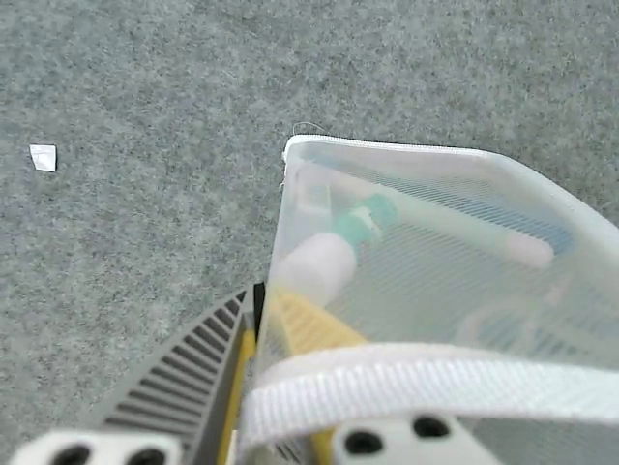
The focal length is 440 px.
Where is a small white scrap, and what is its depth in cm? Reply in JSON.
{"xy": [44, 154], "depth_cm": 24.6}
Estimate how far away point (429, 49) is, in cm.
26.7
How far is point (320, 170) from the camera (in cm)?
20.2
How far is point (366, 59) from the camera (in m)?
0.263
